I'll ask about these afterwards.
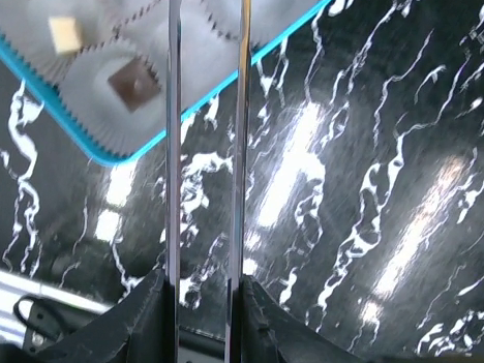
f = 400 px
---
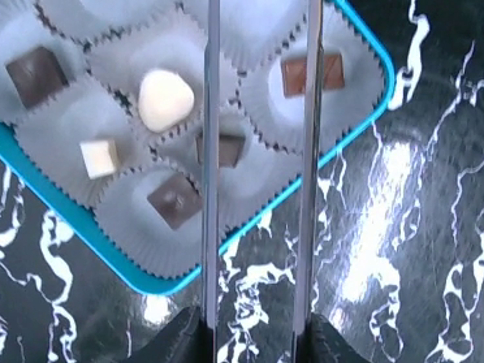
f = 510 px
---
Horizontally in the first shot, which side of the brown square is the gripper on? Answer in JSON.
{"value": "right"}
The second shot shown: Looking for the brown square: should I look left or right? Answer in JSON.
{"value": "right"}
